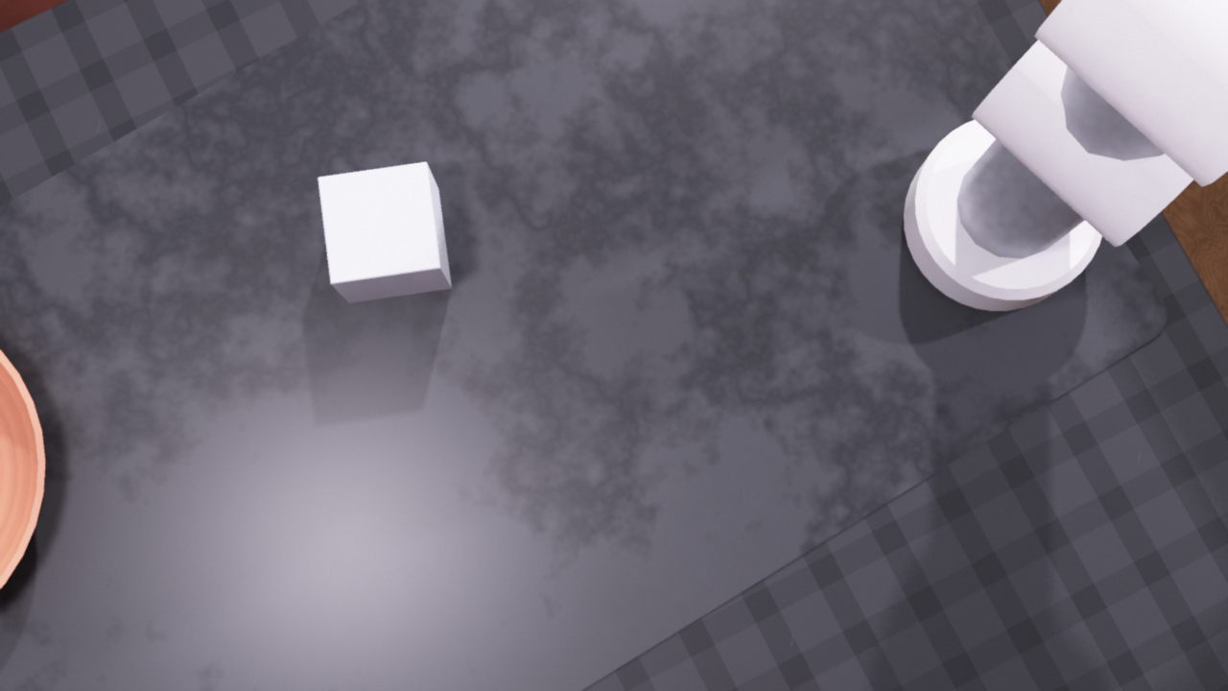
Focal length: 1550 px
What's the camera depth reading for the point at column 818, row 223, in centimeters?
That's 69.8 centimeters.
camera distance: the cube @ column 384, row 232 less than the point at column 1063, row 10? Return a boolean.
False
How far does the point at column 1087, row 272 lie from the point of view of this shot, in centimeters?
Depth: 69.4 centimeters.
the depth at the point at column 421, row 267, in centimeters?
It's about 64.8 centimeters away.
